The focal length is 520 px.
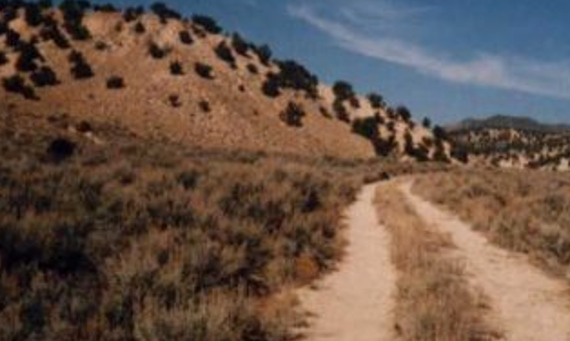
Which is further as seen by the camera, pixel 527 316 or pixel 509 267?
pixel 509 267

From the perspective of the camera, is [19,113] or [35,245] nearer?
[35,245]

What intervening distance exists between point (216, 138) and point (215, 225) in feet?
129

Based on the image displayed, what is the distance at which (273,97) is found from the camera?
2345 inches

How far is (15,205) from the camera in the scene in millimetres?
10206

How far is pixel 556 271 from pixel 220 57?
55.5m

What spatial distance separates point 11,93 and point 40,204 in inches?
1558

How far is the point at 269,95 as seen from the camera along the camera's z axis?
5951 centimetres

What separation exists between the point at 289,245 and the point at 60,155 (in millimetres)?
14257

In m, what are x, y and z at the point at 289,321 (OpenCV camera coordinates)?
(0.10, 1.87, 6.82)

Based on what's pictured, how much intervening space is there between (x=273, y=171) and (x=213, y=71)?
40650 millimetres

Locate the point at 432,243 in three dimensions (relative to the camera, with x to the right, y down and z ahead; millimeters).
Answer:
(3465, 1718, 11979)

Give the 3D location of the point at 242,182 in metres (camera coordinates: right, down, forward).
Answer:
(-1.14, 0.31, 15.95)

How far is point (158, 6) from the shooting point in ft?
218

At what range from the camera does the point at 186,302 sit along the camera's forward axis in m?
6.76

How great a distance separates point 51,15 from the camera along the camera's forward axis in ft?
198

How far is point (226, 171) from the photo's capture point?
18522mm

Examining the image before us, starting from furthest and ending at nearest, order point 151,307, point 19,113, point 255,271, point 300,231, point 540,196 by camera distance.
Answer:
point 19,113
point 540,196
point 300,231
point 255,271
point 151,307

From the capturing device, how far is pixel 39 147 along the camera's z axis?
2685cm

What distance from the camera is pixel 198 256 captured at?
8327 mm

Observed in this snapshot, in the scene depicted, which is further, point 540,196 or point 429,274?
point 540,196

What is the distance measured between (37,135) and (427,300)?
3237 centimetres

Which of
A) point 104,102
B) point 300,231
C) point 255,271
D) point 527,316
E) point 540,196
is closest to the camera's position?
point 527,316
